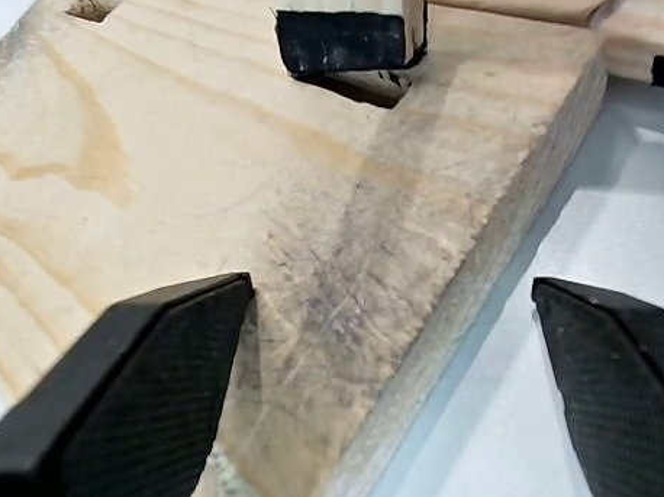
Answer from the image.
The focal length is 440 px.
Pixel (x=303, y=367) has a depth from the camera of 0.09m.
Looking at pixel (x=319, y=84) and pixel (x=357, y=360), what sits nearer the lens is pixel (x=357, y=360).
From the viewpoint of this photo, pixel (x=640, y=373) is 0.06m away.
The z-distance from the camera to pixel (x=325, y=467) is 0.08m.
Depth comparison of pixel (x=158, y=190) and pixel (x=348, y=223): the farther is pixel (x=158, y=190).
